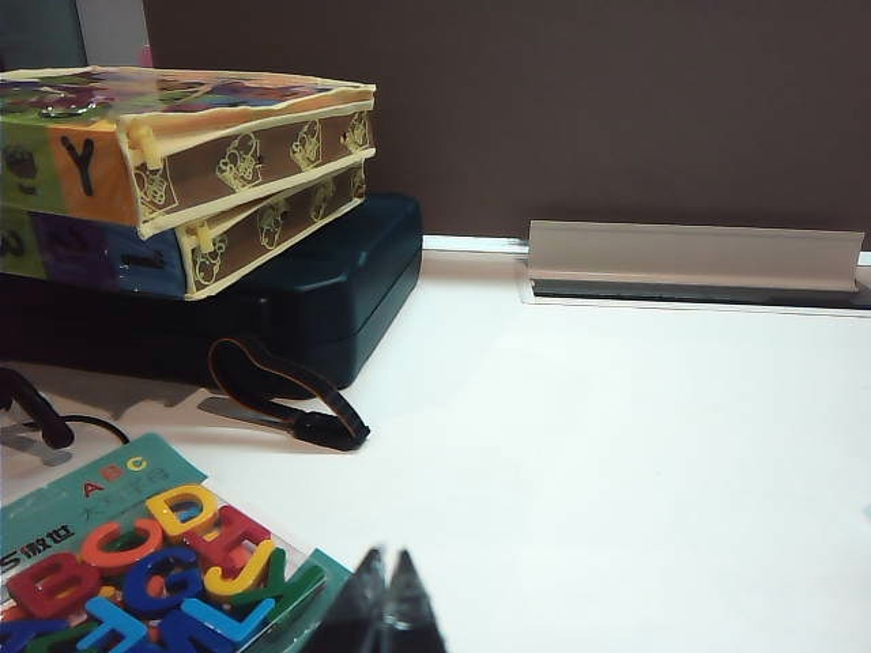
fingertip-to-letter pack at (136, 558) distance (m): 0.21
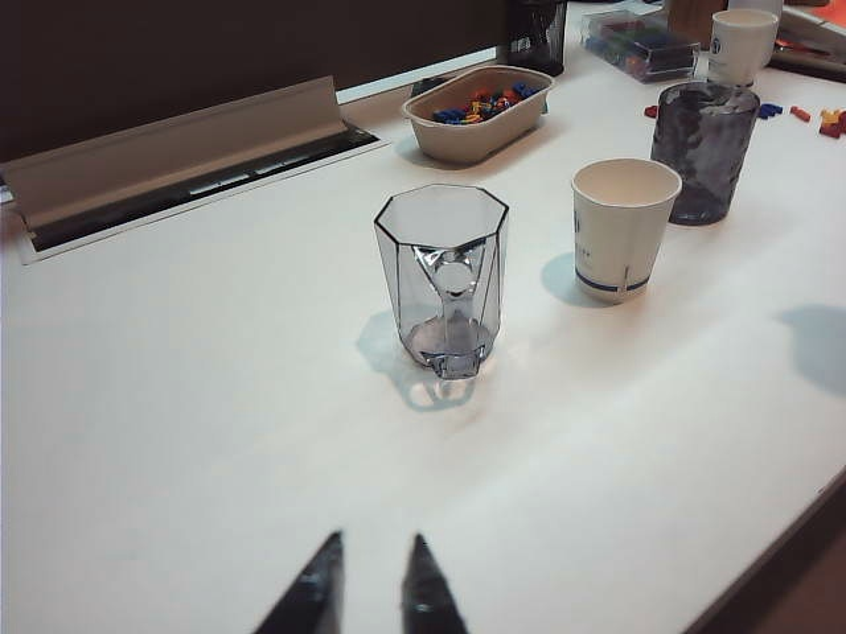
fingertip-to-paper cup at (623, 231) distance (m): 0.34
